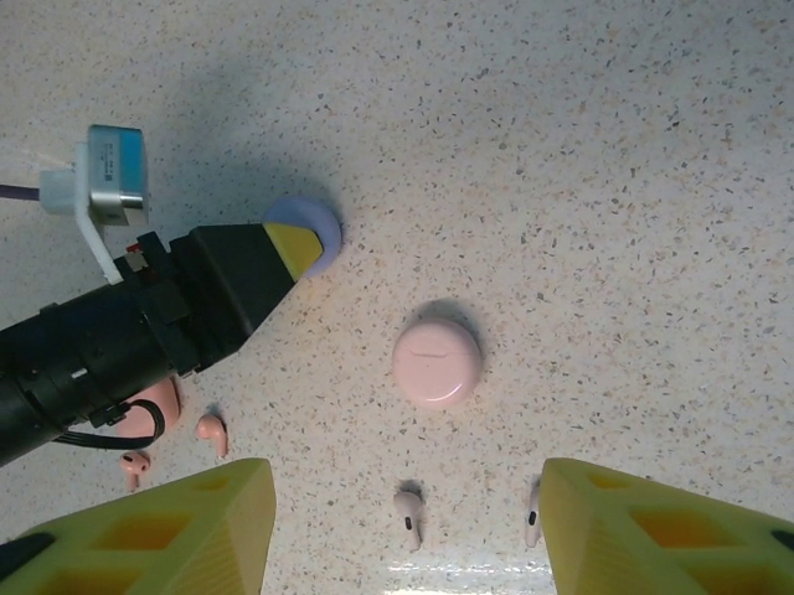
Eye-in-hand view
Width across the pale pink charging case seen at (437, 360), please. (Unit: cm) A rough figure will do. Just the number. 5
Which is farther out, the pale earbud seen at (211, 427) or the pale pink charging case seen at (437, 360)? pale earbud
